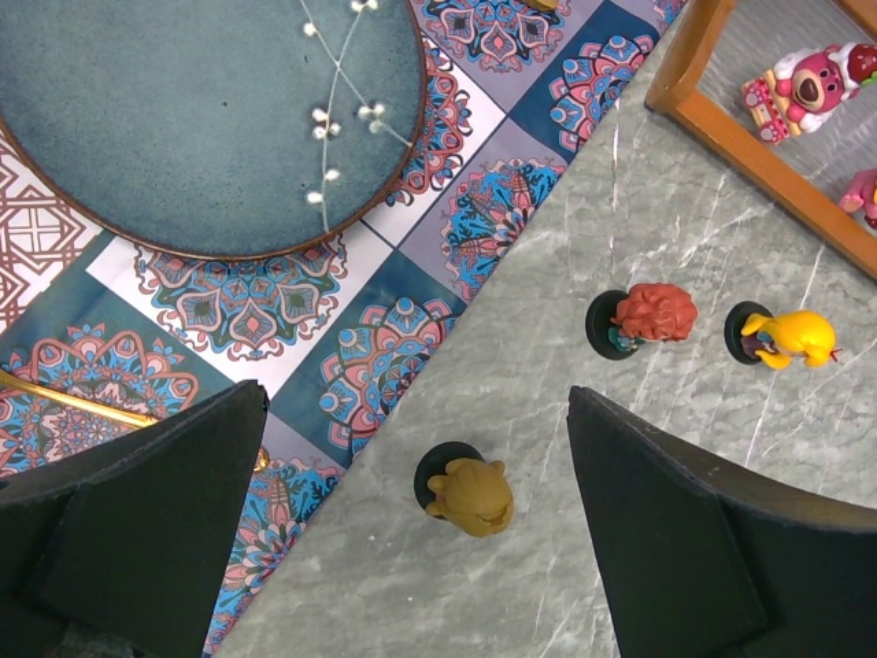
<question>How far forward of the tool tip is the yellow toy at (795, 335), along the tool axis?</question>
<answer>Approx. 138 mm.</answer>
<question>Need the left-right offset of the yellow toy at (795, 335) wrt the fingertips.</question>
<answer>235 mm right.</answer>
<question>Lateral offset, tool tip to the blue-green plate at (206, 110)?</question>
<answer>118 mm left.</answer>
<question>What lateral offset separates the red-haired toy at (654, 314) from the gripper's fingertips?</question>
<answer>130 mm right.</answer>
<question>From the jaws, how far left or right is the tan toy at (473, 496)?</question>
<answer>24 mm right.</answer>
<question>Moving forward 270 mm along where it's aimed, does the hand stay short of the red-haired toy at (654, 314)? Write 1 for yes and 0 for no.</question>
<answer>0</answer>
